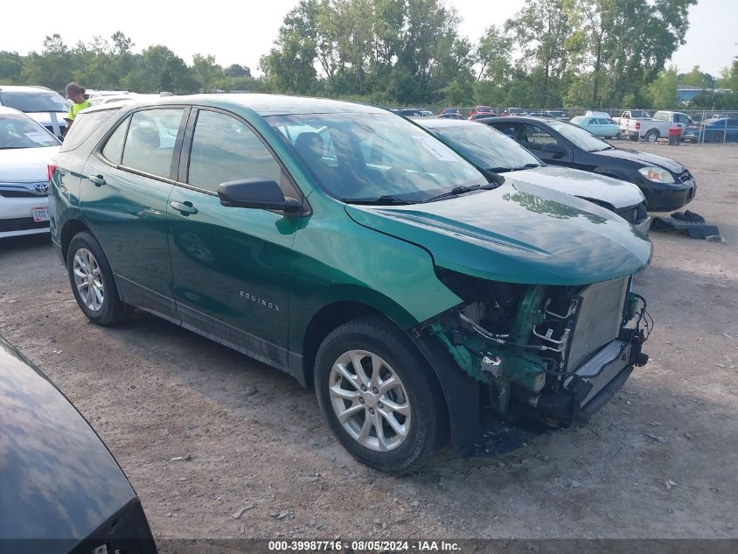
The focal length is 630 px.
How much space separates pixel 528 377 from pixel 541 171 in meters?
5.24

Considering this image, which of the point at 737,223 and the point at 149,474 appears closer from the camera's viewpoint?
the point at 149,474

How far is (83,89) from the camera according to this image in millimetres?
9888

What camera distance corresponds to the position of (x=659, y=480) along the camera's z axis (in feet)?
10.8

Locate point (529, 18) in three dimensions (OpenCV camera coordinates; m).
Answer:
(16.15, -25.97, 63.57)

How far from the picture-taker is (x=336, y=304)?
10.8 ft

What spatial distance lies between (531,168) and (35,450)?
686cm

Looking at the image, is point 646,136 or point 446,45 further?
point 446,45

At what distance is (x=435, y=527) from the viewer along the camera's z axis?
2.90 meters

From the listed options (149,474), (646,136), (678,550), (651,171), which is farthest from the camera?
(646,136)

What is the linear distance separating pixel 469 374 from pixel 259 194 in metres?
1.42

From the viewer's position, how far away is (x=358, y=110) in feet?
14.6

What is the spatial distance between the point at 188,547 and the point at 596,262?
2.28 m

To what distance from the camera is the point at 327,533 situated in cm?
286

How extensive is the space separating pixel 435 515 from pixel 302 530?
2.05ft

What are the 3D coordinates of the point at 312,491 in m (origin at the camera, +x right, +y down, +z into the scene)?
(-0.28, 1.07, 3.16)

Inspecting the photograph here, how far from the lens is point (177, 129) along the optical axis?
4.31 metres

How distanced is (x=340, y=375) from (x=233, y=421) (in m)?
0.90

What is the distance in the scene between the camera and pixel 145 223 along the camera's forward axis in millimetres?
4354

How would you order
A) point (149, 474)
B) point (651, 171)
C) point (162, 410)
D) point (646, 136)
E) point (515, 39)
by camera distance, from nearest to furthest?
point (149, 474), point (162, 410), point (651, 171), point (646, 136), point (515, 39)

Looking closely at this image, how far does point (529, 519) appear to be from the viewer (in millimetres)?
2954

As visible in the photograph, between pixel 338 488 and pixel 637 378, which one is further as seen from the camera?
pixel 637 378

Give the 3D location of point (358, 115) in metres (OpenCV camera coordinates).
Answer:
(-0.07, -1.12, 4.36)
